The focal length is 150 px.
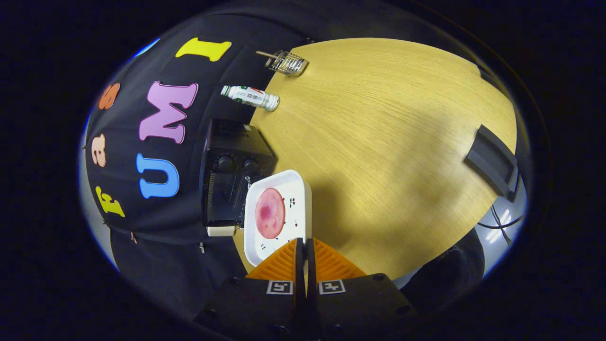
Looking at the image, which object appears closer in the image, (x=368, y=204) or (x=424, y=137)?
(x=424, y=137)

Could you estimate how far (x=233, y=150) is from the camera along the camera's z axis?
0.32 metres

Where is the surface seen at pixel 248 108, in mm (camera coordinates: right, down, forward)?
(-310, -416, 713)

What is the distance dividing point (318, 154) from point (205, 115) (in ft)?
2.28

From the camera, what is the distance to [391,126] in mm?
191

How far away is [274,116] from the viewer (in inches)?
18.19

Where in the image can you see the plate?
(265,251)

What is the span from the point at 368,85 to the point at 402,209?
242 millimetres

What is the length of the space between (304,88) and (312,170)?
265 millimetres

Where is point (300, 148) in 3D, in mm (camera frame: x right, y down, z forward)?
(-15, -75, 347)

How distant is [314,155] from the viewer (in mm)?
310

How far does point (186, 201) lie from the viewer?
2.558ft

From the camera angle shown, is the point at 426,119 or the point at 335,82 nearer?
the point at 426,119

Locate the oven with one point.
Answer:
(232,179)

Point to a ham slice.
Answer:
(270,213)

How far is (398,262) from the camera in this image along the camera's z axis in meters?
0.16

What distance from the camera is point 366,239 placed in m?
0.21

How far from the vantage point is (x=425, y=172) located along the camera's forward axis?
154mm

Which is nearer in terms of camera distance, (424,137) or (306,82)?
(424,137)

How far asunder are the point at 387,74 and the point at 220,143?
37.8 centimetres
